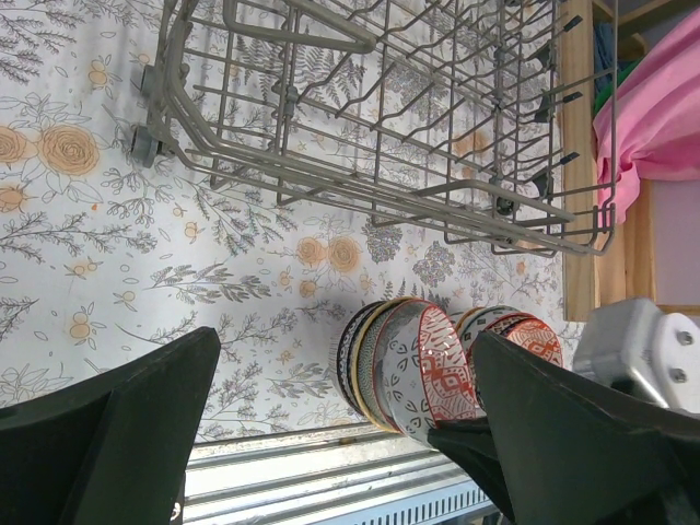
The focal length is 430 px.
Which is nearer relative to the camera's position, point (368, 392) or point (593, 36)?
point (368, 392)

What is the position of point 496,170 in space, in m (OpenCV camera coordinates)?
(0.193, -0.135, 0.571)

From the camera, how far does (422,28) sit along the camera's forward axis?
1.825 ft

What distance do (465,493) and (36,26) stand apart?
0.65m

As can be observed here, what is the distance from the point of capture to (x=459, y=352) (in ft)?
1.31

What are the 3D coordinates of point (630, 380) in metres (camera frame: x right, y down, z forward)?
(0.100, 0.040, 0.151)

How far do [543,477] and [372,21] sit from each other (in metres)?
0.53

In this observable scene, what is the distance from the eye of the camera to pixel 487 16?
612mm

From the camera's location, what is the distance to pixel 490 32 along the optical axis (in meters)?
0.64

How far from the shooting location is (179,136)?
373 millimetres

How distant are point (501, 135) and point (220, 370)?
0.52 metres

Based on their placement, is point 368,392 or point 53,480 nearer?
point 53,480

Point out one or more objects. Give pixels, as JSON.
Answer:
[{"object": "bowls", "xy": [421, 366]}]

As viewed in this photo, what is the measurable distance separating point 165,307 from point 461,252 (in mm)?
377

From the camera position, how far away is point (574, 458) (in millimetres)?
81

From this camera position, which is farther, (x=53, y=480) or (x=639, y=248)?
(x=639, y=248)

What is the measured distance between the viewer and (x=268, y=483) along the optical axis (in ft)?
1.31

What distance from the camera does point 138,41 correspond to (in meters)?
0.36
